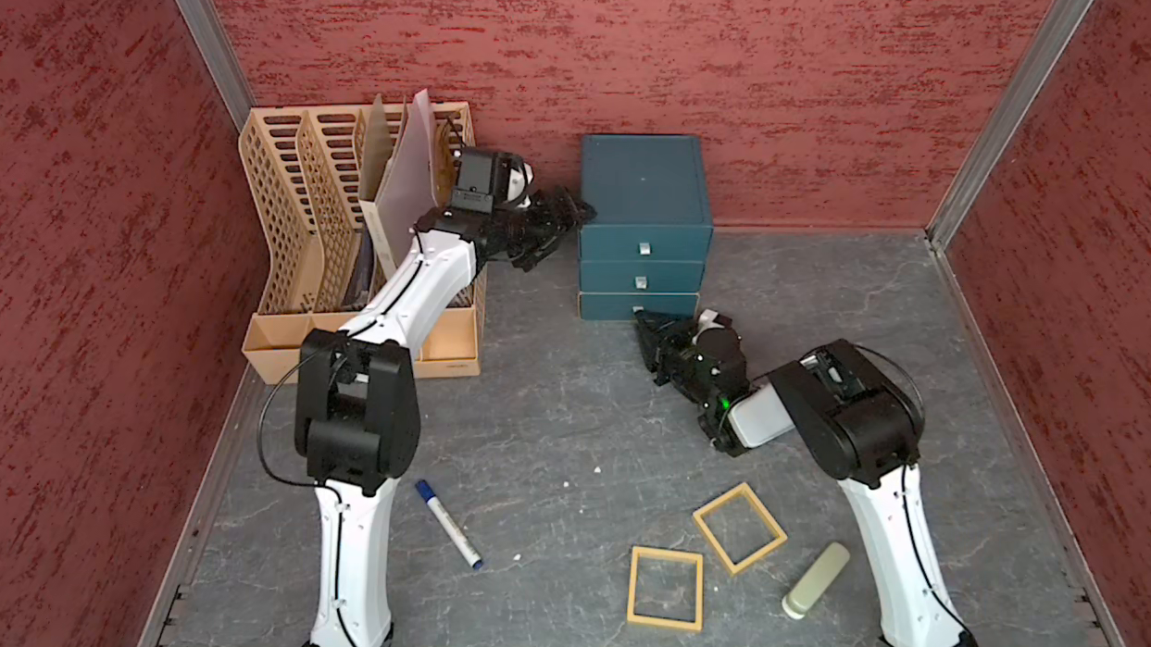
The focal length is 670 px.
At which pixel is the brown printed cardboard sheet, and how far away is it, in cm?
(374, 129), 98.7 cm
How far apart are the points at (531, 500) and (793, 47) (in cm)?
75.0
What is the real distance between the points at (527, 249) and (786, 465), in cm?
47.6
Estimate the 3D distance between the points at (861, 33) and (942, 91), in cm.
18.5
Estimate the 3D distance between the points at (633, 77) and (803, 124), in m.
0.30
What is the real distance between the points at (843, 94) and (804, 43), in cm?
12.3
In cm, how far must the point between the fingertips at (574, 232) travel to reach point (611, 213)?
6.2
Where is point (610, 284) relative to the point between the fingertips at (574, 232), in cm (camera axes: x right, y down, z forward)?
5.4, 7.4, 5.3
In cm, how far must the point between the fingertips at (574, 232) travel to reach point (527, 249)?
11.5
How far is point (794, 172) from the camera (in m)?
1.18
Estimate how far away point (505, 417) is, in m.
0.99
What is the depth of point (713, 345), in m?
0.88
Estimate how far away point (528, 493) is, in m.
0.92
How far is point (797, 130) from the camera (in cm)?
110.7
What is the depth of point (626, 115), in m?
1.08
